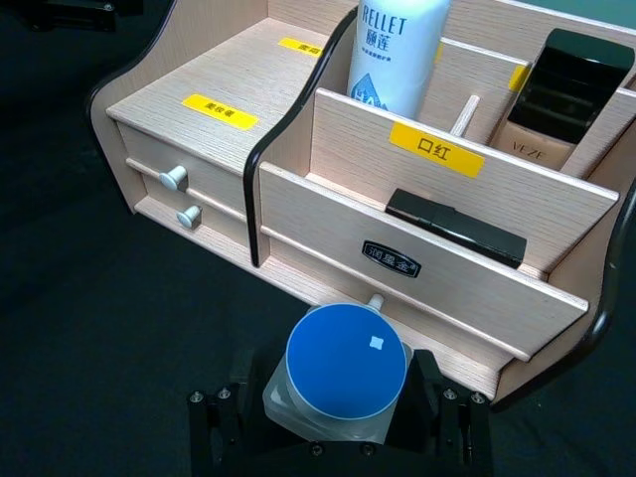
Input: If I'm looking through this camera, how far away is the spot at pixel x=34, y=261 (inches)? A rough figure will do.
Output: Around 10 inches.
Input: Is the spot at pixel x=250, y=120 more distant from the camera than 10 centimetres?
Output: Yes
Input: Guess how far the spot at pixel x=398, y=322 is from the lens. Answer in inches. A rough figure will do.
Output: The spot at pixel x=398, y=322 sits about 9 inches away.
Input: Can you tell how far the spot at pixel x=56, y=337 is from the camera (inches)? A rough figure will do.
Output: 9 inches, roughly.
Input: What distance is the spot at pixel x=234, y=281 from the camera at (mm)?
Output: It's about 255 millimetres away.
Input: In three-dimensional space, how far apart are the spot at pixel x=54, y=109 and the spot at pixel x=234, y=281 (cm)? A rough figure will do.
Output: They're about 27 centimetres apart.
